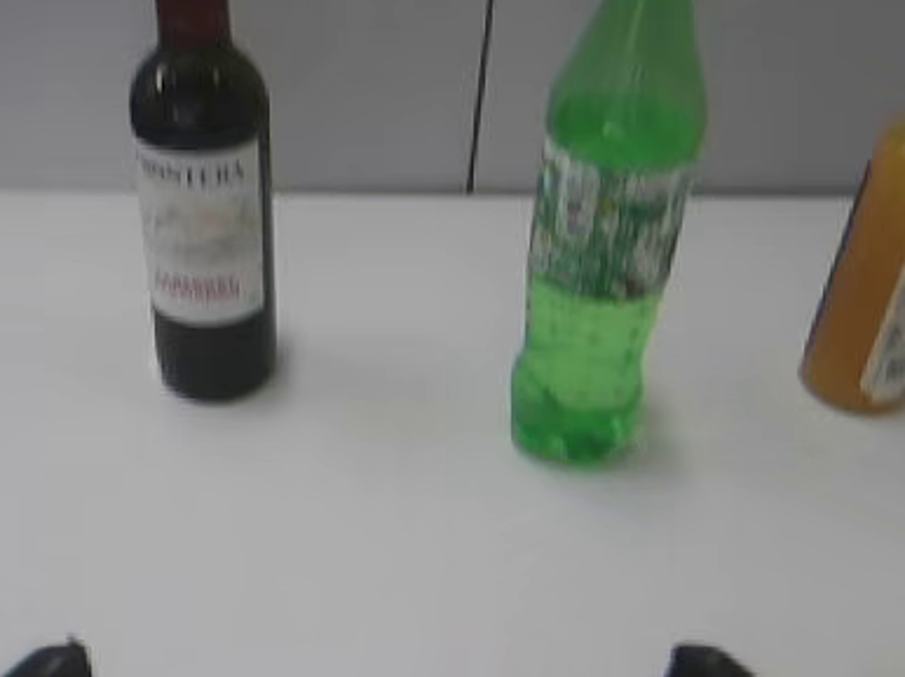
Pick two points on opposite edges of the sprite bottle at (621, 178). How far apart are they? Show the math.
Actual size ≈ 5.6 cm
Edge pixels: (542, 169), (688, 187)
Size in the image = √((688 − 542)² + (187 − 169)²) = 147 px
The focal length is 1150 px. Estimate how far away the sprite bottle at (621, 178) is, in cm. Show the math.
Distance = focal length × actual size / size in the image = 1150 × 5.6 / 147 = 43.8 cm
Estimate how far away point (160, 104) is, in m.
0.467
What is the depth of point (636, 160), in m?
0.430
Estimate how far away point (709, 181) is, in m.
0.720
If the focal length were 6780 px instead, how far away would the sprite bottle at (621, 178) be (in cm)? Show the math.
Distance = focal length × actual size / size in the image = 6780 × 5.6 / 147 = 258.3 cm
